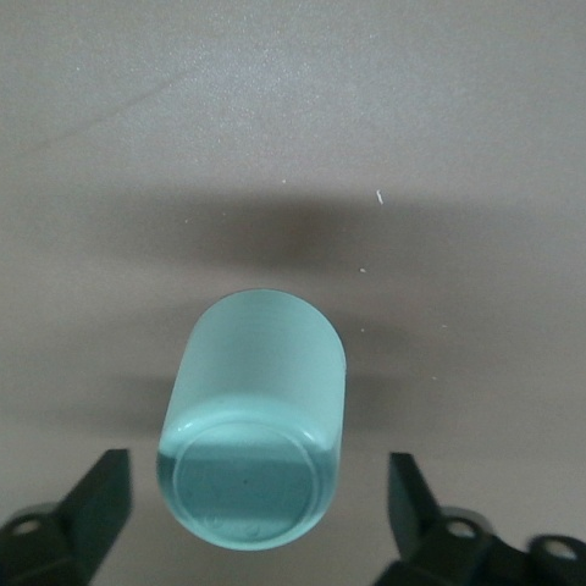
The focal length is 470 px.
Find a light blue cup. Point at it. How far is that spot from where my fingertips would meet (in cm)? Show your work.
Where the fingertips would meet: at (263, 466), depth ≈ 16.4 cm
Light blue cup: at (249, 444), depth ≈ 13.8 cm
Ahead = object depth - fingertip depth = 13.8 - 16.4 = -2.6 cm
Right of the fingertips ≈ -0.2 cm
Down from the fingertips ≈ -1.6 cm
Total distance = sqrt(ahead^2 + right^2 + down^2) = sqrt((-2.6)^2 + (-0.2)^2 + (-1.6)^2) = 3.1 cm
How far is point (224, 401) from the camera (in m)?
0.14
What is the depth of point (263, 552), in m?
0.25
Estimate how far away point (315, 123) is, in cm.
18.9
